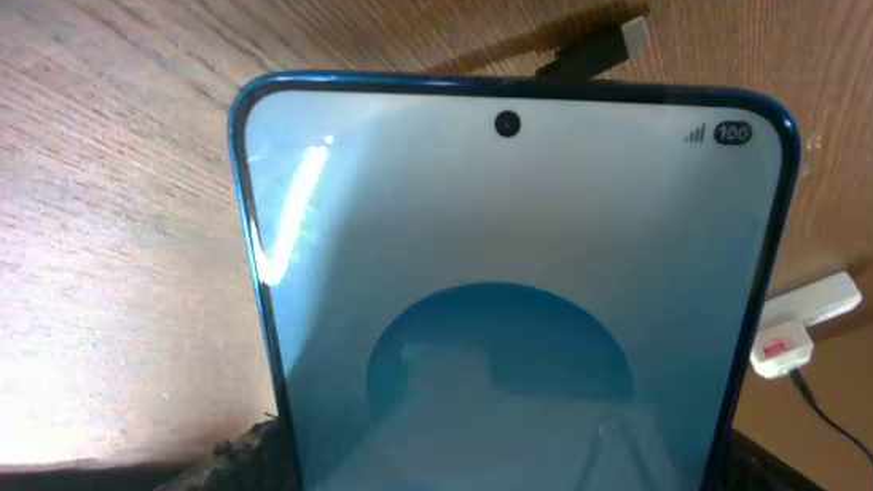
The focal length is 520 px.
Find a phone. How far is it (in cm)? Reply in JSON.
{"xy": [512, 230], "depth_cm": 7.3}
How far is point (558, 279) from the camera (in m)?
0.08
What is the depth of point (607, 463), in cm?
9.0
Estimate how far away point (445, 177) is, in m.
0.07
